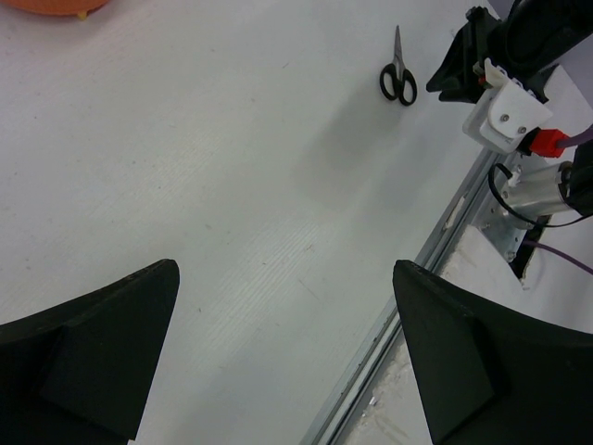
<question>what depth is the spot at (79,271) at</question>
<answer>Around 29.6 centimetres</answer>
<question>What's the as-the-crow-flies distance from the spot at (521,340) to the spot at (240,349)?</question>
<answer>Around 30.8 centimetres</answer>
<question>I'm trying to figure out how much farther back the spot at (240,349) is than the spot at (49,192). Any idea?</question>
<answer>Around 4.8 centimetres</answer>
<question>What is the direct line distance between the spot at (49,192) and the spot at (228,78)?</question>
<answer>Around 20.0 centimetres</answer>
<question>How far from the camera would you say the spot at (521,340) is?</question>
<answer>Around 6.5 centimetres</answer>
<question>Tell me the distance between the camera and the spot at (364,137).</question>
<answer>Around 44.0 centimetres</answer>
